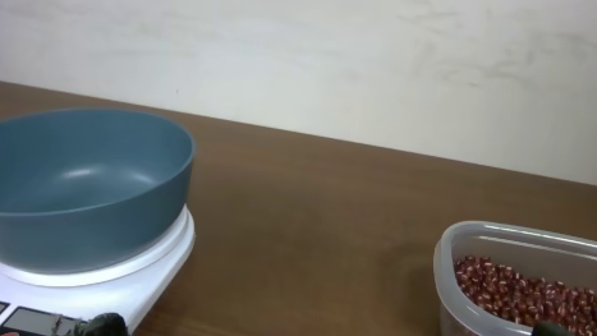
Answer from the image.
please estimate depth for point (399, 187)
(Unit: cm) 51.6 cm
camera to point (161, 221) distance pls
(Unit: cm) 30.1 cm
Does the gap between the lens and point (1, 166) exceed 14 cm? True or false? True
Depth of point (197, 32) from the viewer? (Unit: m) 0.620 m
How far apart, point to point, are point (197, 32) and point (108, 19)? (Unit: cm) 14.1 cm
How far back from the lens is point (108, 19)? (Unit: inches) 25.5 in
